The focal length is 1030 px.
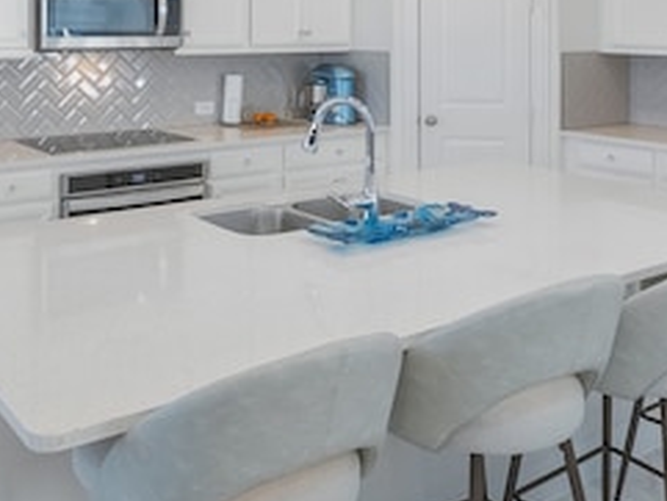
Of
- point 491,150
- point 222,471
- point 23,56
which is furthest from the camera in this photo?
point 491,150

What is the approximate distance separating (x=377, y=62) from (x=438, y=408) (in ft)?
13.4

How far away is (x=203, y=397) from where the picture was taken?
1.45 m

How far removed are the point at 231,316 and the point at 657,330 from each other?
0.88 meters

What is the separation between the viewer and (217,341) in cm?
187

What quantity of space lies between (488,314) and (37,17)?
136 inches

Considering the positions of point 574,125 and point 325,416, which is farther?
point 574,125

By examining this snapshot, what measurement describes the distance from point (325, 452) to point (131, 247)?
1.16m

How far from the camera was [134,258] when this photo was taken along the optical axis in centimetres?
249

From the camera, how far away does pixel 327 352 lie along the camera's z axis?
155 centimetres

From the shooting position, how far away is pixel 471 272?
2.34m

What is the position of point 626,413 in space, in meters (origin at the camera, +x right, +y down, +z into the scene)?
(0.98, 0.55, 3.47)

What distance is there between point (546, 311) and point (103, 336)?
802 millimetres

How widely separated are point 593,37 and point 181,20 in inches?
85.5

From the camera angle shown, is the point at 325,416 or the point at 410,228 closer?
the point at 325,416

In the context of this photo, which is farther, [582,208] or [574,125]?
[574,125]

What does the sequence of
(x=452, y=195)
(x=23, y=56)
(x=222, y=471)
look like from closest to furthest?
(x=222, y=471) < (x=452, y=195) < (x=23, y=56)

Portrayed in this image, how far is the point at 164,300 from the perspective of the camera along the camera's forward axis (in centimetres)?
214

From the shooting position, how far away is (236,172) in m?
5.01

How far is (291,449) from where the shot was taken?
61.1 inches

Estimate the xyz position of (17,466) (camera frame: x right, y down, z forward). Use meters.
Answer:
(-0.60, 0.41, 1.95)

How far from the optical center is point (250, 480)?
1.52 m

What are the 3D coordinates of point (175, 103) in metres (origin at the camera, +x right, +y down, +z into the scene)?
(-0.84, -0.78, 5.54)
